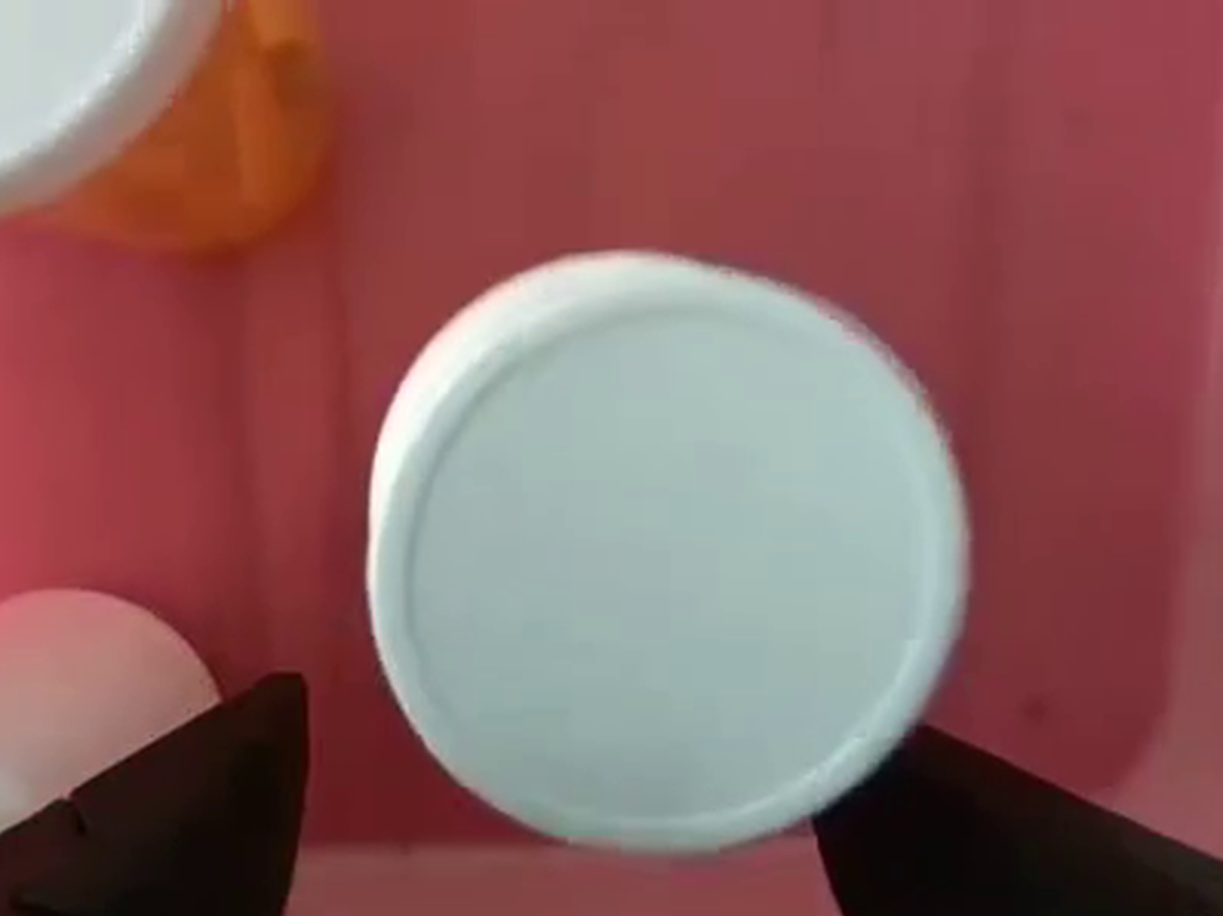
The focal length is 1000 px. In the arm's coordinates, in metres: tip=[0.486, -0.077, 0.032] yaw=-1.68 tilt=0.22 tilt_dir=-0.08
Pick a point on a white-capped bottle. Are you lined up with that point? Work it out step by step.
White-capped bottle: at (665, 548)
Where the gripper would land: (556, 677)
Error right in the image ~ 0.002 m
Error up in the image ~ 0.026 m
Image right, in the arm's axes = (cos(yaw), sin(yaw)) = (cos(-1.68), sin(-1.68)) = (-0.109, -0.994)
Image up, in the arm's axes = (-sin(yaw), cos(yaw)) = (0.994, -0.109)
Move = error right * image right + error up * image up = 0.002 * (-0.109, -0.994) + 0.026 * (0.994, -0.109) = (0.026, -0.005) m
Target = tip + move = (0.486, -0.077) + (0.026, -0.005) = (0.512, -0.082) m
Length of the move = sqrt(0.026**2 + (-0.005)**2) = 0.026 m
Lined up (within 0.02 m)? 0.026 >= 0.02, so no
